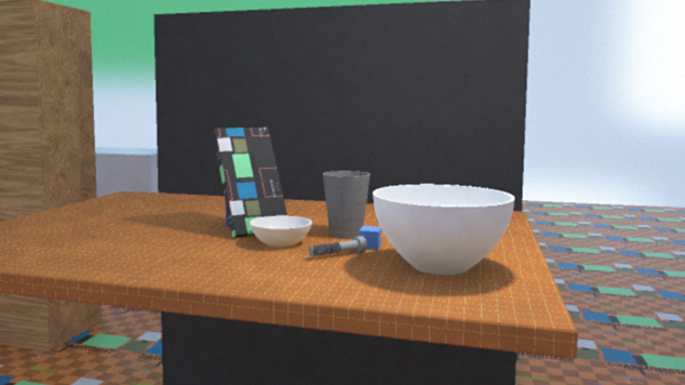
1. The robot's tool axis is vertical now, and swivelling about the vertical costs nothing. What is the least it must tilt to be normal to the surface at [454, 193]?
Roughly 84 degrees.
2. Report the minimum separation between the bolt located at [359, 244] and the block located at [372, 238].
Roughly 0.9 cm.
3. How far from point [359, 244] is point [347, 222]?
Roughly 9.4 cm.
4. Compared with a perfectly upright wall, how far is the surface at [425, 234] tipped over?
Roughly 21 degrees.
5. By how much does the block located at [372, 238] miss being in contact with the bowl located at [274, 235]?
Roughly 7.8 cm.
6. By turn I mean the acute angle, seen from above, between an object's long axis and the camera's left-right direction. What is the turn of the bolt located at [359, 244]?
Roughly 31 degrees.
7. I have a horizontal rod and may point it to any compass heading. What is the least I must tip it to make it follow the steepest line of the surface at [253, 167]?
Roughly 62 degrees.
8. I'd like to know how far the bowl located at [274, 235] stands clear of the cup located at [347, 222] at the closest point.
Roughly 4.2 cm.
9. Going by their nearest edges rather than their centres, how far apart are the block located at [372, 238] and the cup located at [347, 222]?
Roughly 3.6 cm.
